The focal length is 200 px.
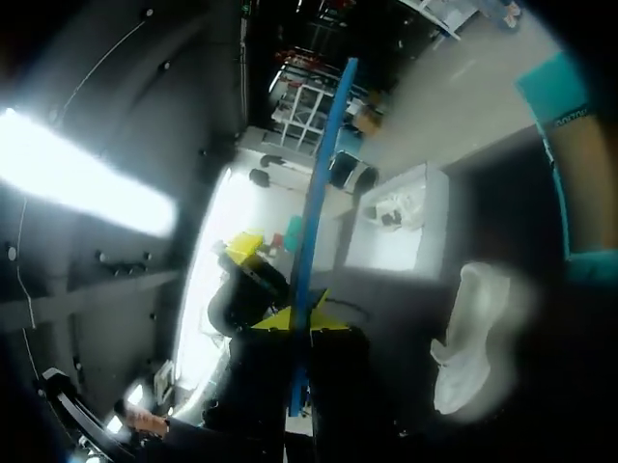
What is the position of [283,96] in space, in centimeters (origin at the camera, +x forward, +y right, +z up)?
(370.5, -42.2, 299.5)

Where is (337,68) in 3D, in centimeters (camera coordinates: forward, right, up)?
(261.8, 60.0, 287.6)

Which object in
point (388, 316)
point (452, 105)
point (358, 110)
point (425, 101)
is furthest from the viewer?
point (358, 110)

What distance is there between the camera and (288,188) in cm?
472.3

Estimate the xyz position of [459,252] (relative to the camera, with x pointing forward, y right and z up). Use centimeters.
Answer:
(36.9, 36.2, -4.2)

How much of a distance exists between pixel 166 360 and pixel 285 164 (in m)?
6.430

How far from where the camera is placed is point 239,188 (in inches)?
182.25

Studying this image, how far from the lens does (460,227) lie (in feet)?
1.253

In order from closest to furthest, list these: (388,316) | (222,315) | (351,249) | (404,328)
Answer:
(222,315) → (404,328) → (388,316) → (351,249)

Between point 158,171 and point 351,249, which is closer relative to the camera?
point 351,249

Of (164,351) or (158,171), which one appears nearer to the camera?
(158,171)

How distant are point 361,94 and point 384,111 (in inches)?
19.16

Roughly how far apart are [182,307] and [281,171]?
13.839ft

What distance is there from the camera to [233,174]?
4.630m

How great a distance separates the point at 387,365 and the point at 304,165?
480.3 cm

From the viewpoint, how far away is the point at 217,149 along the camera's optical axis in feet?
14.994

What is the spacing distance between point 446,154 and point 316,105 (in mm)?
2591

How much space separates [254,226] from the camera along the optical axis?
4.592m

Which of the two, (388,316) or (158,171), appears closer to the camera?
(388,316)

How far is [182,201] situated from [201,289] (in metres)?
2.152

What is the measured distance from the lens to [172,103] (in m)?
2.199

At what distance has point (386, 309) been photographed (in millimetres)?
568

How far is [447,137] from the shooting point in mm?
1310
